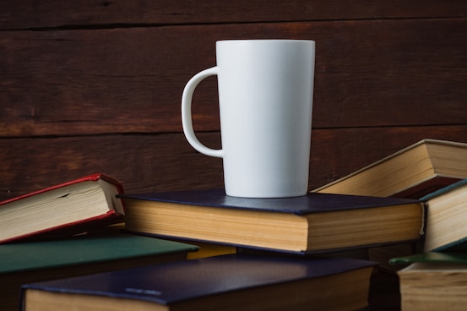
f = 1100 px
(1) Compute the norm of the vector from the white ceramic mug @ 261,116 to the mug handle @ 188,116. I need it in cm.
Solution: Roughly 8.0 cm.
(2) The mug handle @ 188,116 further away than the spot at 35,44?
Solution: No.
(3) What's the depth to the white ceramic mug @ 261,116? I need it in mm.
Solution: Roughly 874 mm from the viewpoint.
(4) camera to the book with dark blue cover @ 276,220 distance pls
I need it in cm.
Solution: 78.9 cm.
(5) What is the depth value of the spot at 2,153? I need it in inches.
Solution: It's roughly 43.6 in from the lens.
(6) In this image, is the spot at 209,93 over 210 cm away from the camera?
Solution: No.
